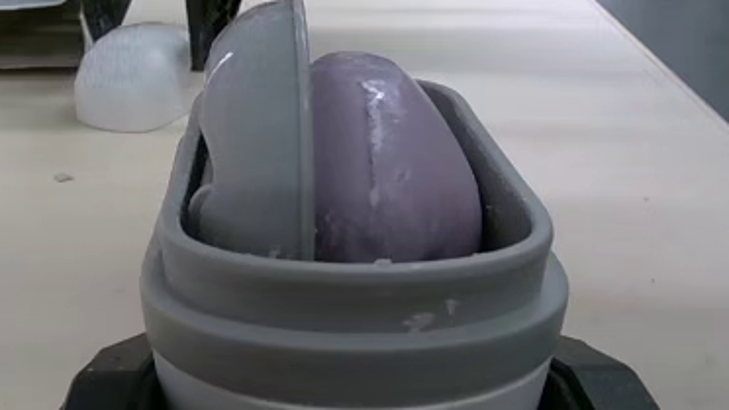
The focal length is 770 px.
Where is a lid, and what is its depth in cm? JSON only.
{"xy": [128, 79], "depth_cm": 30.2}
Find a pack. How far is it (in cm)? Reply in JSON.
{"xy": [10, 8], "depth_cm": 33.3}
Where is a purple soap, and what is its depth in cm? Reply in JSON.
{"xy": [385, 159], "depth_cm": 7.3}
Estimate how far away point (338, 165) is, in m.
0.072
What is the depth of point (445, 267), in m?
0.062
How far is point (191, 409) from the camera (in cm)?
7.2
